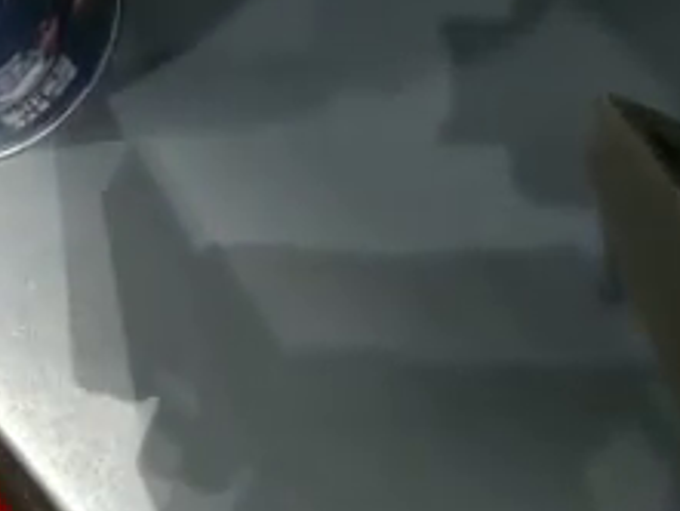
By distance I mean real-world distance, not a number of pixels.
Please compute the straight-line distance between the spot at x=78, y=432 and the spot at x=460, y=53. roughly 10.5 centimeters
Tell me the distance between the spot at x=361, y=352 and the spot at x=90, y=478. roughly 5.7 centimeters
From the camera's point of view, is the spot at x=536, y=423 more than 30 centimeters away? no
